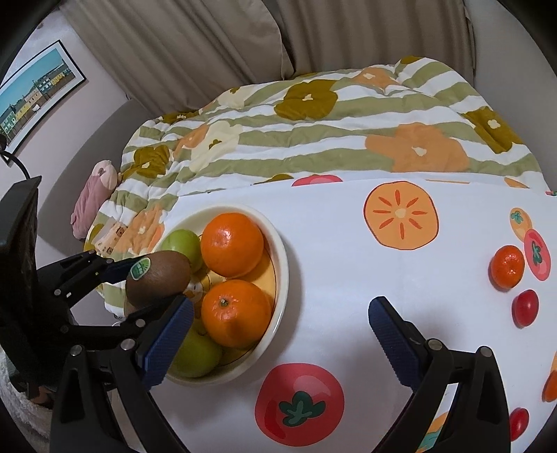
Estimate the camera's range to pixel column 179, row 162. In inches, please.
approximately 31.2 in
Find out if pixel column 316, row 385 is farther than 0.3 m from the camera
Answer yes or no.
no
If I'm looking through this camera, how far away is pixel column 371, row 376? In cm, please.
approximately 13.1 cm
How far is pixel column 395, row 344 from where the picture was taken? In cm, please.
approximately 7.7 cm
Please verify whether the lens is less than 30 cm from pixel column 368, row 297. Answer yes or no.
yes
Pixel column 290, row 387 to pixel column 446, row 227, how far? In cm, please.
approximately 20.8 cm
